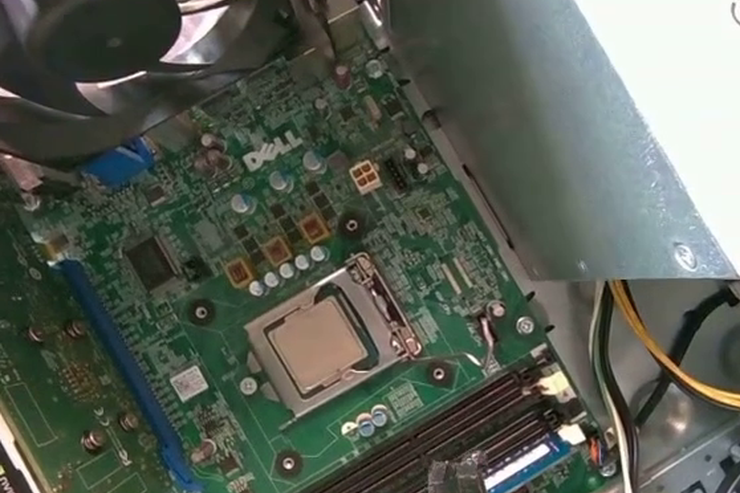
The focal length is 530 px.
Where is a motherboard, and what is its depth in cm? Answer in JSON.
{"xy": [281, 265], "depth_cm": 22.2}
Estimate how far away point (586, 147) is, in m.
0.121
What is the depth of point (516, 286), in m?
0.233
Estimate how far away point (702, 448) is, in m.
0.239
